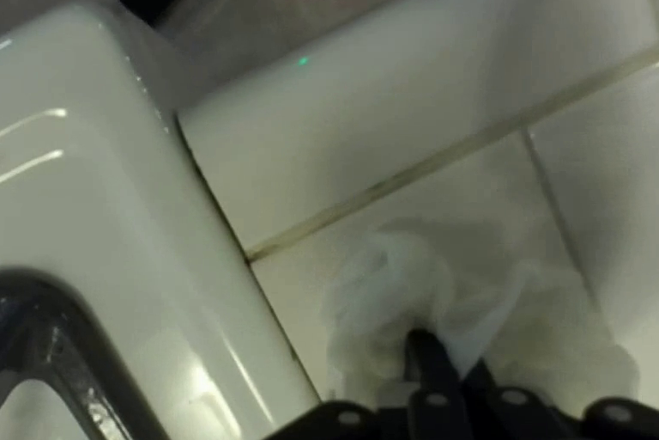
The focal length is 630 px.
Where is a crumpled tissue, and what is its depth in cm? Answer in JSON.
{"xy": [389, 293], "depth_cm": 16.4}
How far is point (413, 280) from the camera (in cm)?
16.3
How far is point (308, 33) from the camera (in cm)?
98.2
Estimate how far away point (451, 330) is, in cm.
15.8
